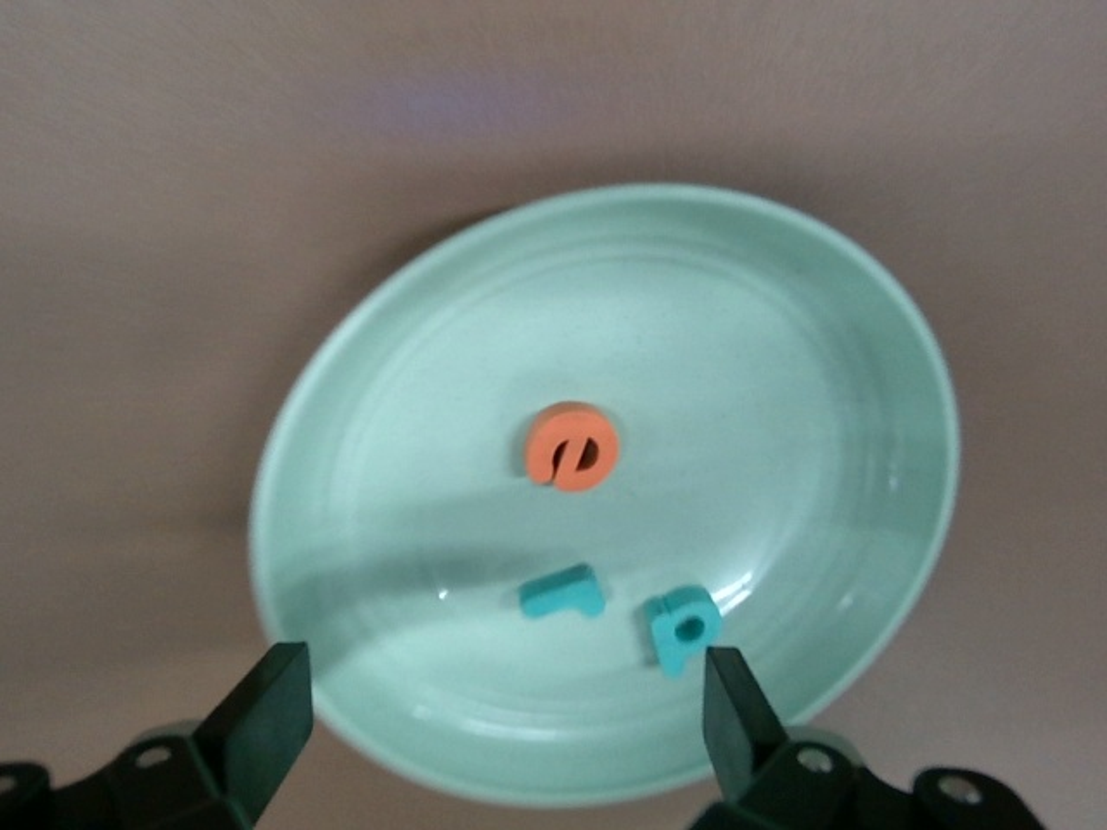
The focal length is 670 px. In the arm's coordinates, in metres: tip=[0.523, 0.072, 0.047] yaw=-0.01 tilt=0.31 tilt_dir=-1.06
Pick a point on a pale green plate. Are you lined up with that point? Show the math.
Pale green plate: pixel (767, 372)
Going straight down, the gripper lands at: (497, 555)
Offset right in the image ≈ 0.081 m
Offset up in the image ≈ 0.054 m
Image right, in the arm's axes = (cos(yaw), sin(yaw)) = (cos(-0.01), sin(-0.01)) = (1.000, -0.010)
Image up, in the arm's axes = (-sin(yaw), cos(yaw)) = (0.010, 1.000)
Move = offset right × image right + offset up × image up = 0.081 × (1.000, -0.010) + 0.054 × (0.010, 1.000) = (0.082, 0.053) m
New position = tip + move = (0.523, 0.072) + (0.082, 0.053) = (0.605, 0.125) m
Length of the move = √(0.082² + 0.053²) = 0.098 m
Lined up (within 0.02 m)? 0.098 ≥ 0.02, so no
